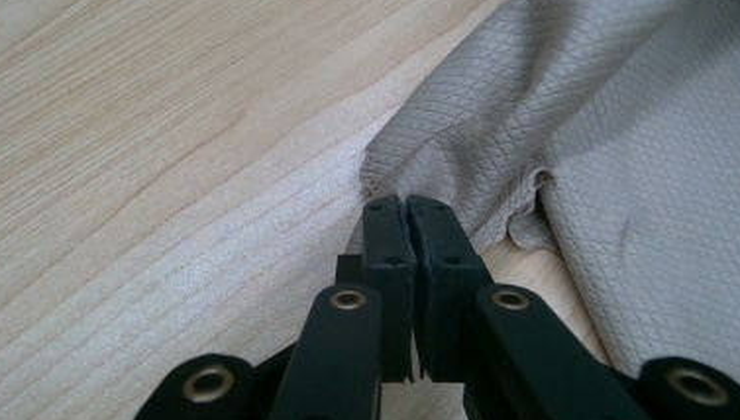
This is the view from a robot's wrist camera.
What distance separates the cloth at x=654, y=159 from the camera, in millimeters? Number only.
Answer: 119
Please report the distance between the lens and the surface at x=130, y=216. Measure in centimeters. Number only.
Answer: 12.5
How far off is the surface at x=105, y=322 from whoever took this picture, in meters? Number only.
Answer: 0.113
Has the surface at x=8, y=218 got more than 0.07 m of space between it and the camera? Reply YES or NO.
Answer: YES
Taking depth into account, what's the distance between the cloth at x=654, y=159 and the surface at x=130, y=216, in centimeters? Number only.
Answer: 15.1
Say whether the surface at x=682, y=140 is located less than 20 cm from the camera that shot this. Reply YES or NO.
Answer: YES
